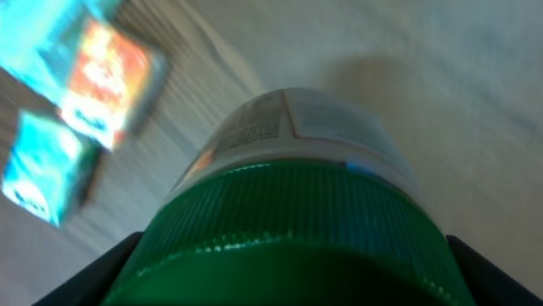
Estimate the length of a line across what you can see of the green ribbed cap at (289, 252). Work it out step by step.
True span ≈ 2.2 cm
Opposite edges: (289, 305), (290, 162)
Span in pixels = √((290 - 289)² + (305 - 162)²) = 143 px
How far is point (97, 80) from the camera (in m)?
0.265
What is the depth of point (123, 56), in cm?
26.1
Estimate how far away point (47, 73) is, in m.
0.268
